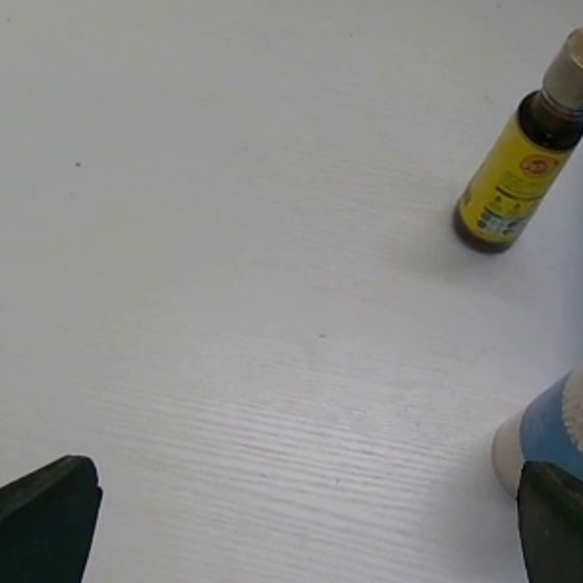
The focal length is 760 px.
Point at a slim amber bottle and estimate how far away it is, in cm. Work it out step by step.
Position in the image: (545, 132)
Opposite edges: (510, 121), (567, 158)
Size in the image = √((567 - 510)² + (158 - 121)²) = 68 px
Physical size ≈ 3.5 cm
Depth = focal length · physical size / size in the image = 760 · 3.5 / 68 = 39.1 cm
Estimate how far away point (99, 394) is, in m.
0.407
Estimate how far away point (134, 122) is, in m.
0.467
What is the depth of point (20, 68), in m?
0.467
